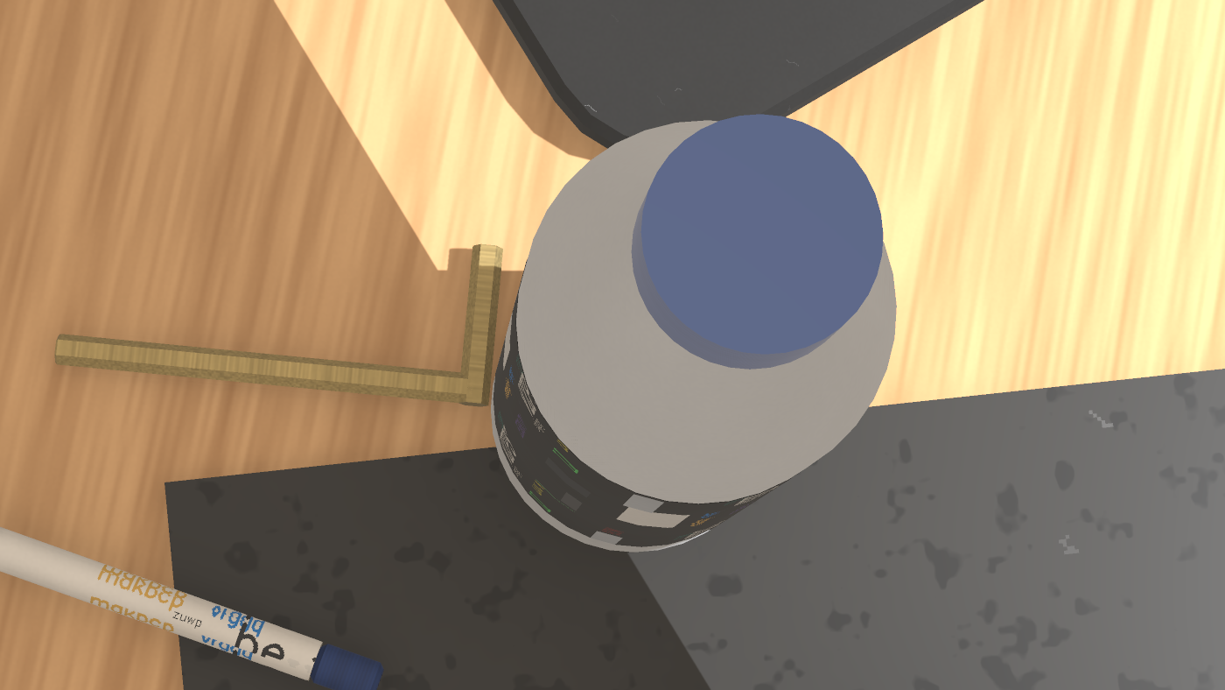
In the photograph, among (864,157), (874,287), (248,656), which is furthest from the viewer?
(864,157)

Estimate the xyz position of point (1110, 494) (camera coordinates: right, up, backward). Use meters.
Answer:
(0.096, -0.029, -0.487)

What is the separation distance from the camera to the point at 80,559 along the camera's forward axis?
0.463 m

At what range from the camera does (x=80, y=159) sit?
483 millimetres

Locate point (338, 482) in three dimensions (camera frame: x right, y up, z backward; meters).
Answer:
(-0.051, -0.026, -0.475)

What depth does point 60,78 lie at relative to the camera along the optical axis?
48.5 cm

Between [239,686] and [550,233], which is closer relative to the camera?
[550,233]

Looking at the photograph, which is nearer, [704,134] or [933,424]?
[704,134]

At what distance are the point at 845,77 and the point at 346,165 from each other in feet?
0.320

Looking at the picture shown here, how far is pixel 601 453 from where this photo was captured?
0.358m

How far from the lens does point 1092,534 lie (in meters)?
0.486

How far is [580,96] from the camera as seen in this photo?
48.3cm

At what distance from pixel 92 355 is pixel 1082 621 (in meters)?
0.194

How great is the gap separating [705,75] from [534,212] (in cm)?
4.2

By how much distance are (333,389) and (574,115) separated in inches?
2.73

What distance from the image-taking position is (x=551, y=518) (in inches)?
18.41

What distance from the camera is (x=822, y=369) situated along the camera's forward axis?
34.0 cm
